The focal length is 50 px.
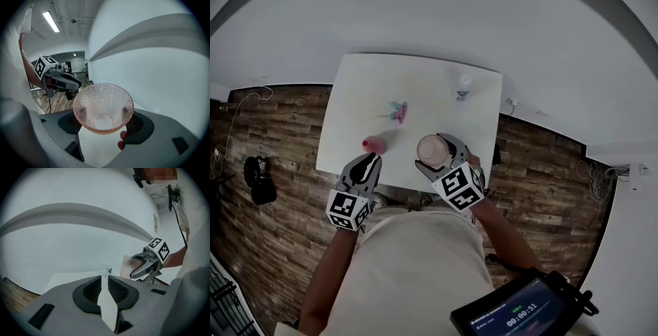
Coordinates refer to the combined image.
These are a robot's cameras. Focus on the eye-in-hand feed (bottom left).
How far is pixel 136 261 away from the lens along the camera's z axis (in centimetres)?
15.9

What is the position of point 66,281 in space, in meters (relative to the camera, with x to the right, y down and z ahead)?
(-0.373, 0.284, 0.361)

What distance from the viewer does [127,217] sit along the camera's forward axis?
53.8cm

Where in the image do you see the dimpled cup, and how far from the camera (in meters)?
(129, 265), 0.167 meters

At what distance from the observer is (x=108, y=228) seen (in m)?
0.627

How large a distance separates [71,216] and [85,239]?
0.326 metres

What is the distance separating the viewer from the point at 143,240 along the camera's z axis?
40.02 inches

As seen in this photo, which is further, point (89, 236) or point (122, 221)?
point (122, 221)

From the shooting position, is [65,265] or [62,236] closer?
[62,236]

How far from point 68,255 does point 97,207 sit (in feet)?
1.984

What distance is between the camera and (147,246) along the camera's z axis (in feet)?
0.609

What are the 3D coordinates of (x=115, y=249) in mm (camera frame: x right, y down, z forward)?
(149, -43, 740)

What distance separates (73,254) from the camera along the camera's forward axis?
0.527 m

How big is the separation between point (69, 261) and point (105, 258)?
469 millimetres

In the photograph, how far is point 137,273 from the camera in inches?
5.56

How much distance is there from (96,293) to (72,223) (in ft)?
2.124

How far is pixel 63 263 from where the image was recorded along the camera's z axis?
491 mm

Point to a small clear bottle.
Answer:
[108, 270]

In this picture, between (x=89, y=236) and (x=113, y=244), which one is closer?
(x=89, y=236)
